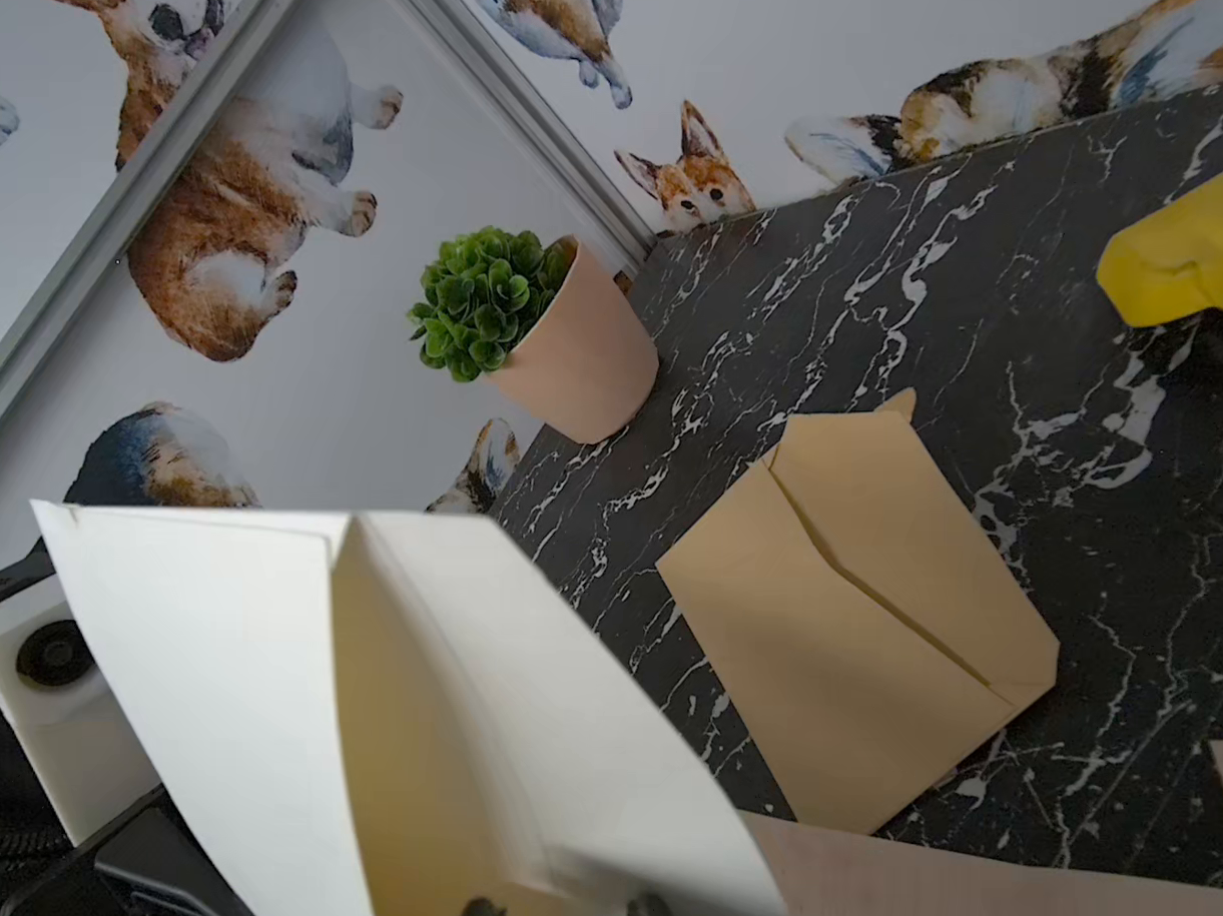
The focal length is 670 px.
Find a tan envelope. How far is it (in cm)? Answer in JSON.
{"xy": [878, 644], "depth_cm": 30.7}
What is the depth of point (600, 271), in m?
0.546
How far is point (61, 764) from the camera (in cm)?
19.4
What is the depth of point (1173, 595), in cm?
23.7
